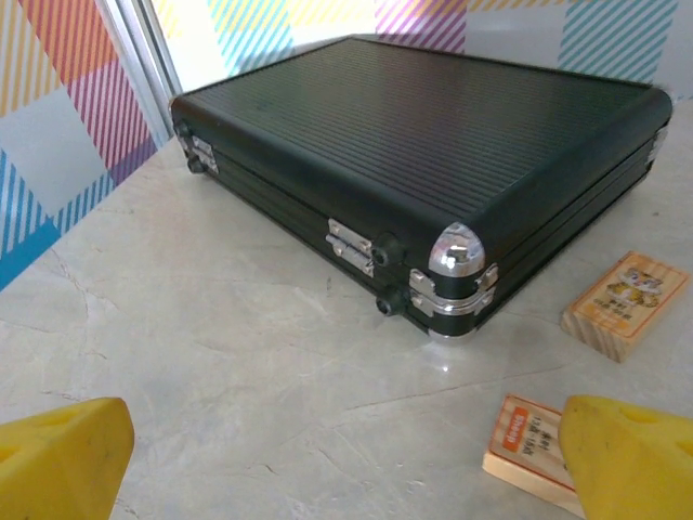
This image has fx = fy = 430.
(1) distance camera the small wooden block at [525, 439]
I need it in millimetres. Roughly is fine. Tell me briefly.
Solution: Roughly 153 mm from the viewpoint.
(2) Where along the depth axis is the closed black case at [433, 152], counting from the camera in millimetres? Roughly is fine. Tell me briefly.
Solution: That's 217 mm.
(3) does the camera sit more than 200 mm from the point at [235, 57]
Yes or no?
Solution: Yes.
